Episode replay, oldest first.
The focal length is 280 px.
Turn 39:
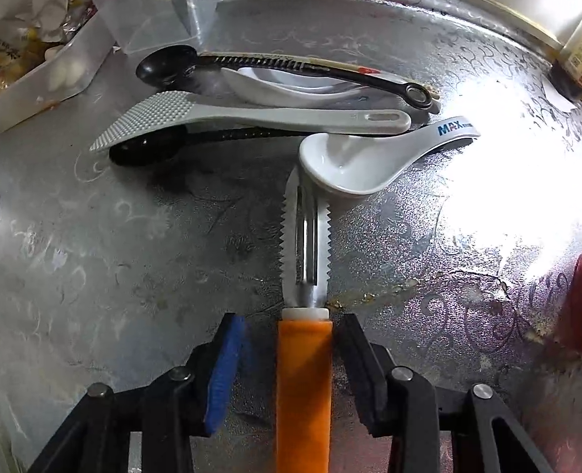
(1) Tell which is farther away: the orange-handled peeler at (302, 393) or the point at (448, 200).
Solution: The farther one is the point at (448, 200).
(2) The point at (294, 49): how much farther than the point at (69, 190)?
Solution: 3.8 centimetres.
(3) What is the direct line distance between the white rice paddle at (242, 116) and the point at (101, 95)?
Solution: About 15.3 centimetres.
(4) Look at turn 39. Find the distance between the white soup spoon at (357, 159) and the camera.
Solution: Close to 14.3 centimetres.
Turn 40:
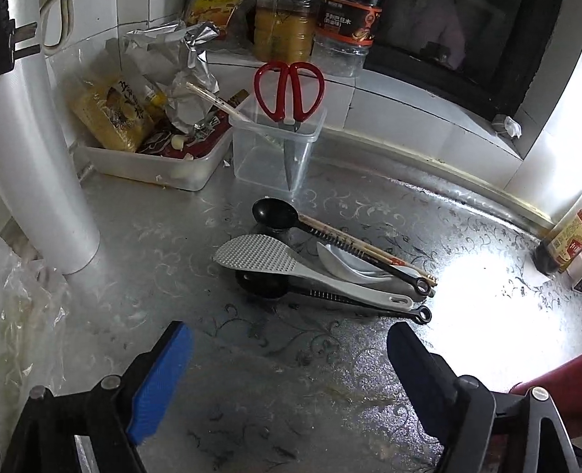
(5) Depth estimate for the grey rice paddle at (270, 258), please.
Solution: 25.4 centimetres from the camera.
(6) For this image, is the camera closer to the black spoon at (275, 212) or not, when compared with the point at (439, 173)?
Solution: Yes.
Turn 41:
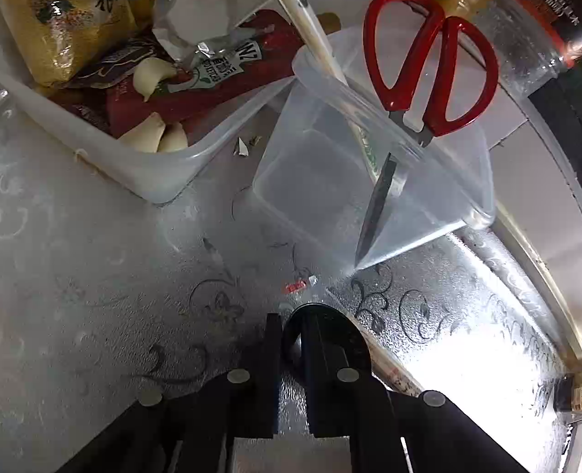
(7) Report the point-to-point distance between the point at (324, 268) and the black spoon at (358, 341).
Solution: 4.9 centimetres or so.
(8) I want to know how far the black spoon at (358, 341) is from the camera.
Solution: Close to 11.7 centimetres.
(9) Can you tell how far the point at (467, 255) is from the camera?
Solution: Depth: 22.0 centimetres.
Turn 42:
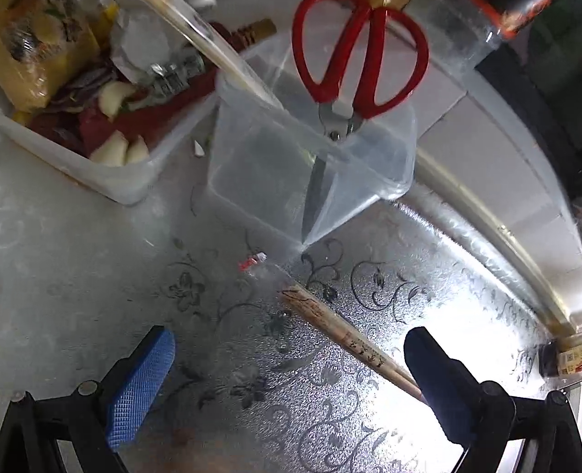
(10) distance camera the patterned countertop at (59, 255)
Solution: Somewhere near 12.0 centimetres.
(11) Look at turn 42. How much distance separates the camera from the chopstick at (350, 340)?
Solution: The chopstick at (350, 340) sits about 16.6 centimetres away.
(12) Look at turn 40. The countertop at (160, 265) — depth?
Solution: Somewhere near 25.5 centimetres.
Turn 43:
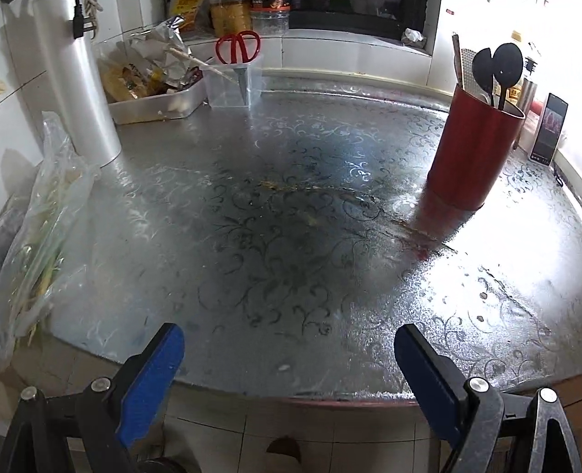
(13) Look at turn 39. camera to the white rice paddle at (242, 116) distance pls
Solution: I'd say 13.6 centimetres.
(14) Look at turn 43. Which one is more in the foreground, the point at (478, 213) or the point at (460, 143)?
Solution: The point at (460, 143) is the nearer one.
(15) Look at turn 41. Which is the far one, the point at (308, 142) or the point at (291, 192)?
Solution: The point at (291, 192) is more distant.
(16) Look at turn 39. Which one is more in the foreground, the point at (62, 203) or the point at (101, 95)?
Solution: That's the point at (62, 203).
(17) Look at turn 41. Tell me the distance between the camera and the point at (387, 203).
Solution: Roughly 11.8 centimetres from the viewpoint.
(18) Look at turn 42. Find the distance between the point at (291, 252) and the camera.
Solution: Approximately 18.1 centimetres.
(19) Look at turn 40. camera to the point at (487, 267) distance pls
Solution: The camera is 32.6 centimetres from the point at (487, 267).
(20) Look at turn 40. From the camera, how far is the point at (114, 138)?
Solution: Estimated at 29.1 centimetres.
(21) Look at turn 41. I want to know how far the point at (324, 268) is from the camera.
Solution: 15.5 centimetres or so.
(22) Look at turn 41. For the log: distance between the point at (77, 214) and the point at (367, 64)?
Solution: Somewhere around 16.7 centimetres.
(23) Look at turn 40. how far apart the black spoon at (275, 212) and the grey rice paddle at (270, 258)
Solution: Somewhere around 6.1 centimetres.
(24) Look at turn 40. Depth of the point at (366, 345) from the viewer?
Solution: The point at (366, 345) sits about 23.7 centimetres away.
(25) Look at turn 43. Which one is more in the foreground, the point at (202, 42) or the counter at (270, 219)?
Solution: Going with the counter at (270, 219).
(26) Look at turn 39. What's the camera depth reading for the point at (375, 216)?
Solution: About 14.2 centimetres from the camera.
